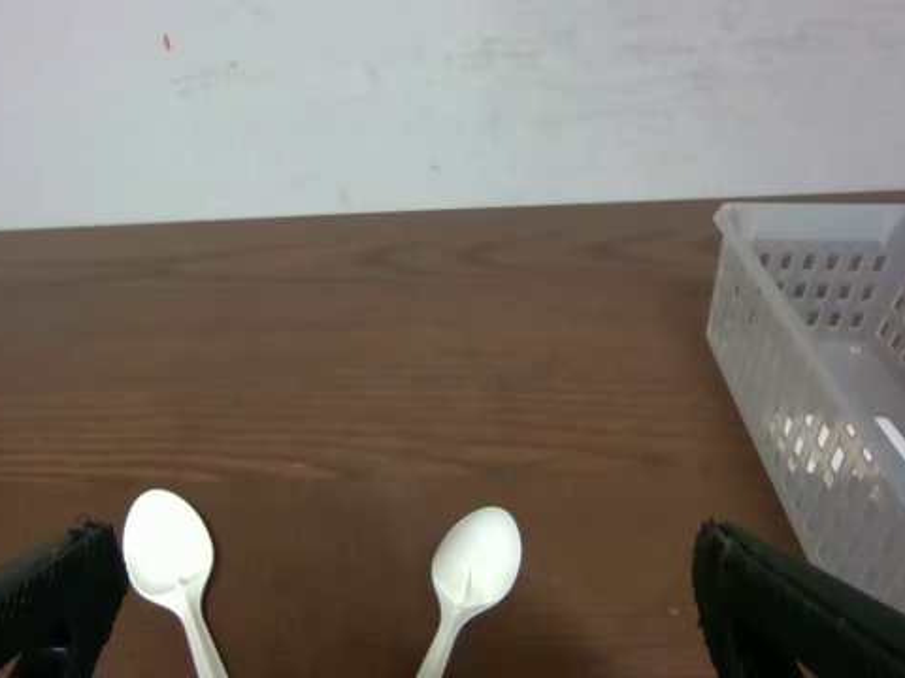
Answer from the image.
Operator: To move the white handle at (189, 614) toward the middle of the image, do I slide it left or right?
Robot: right
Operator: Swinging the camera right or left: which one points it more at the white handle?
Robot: left
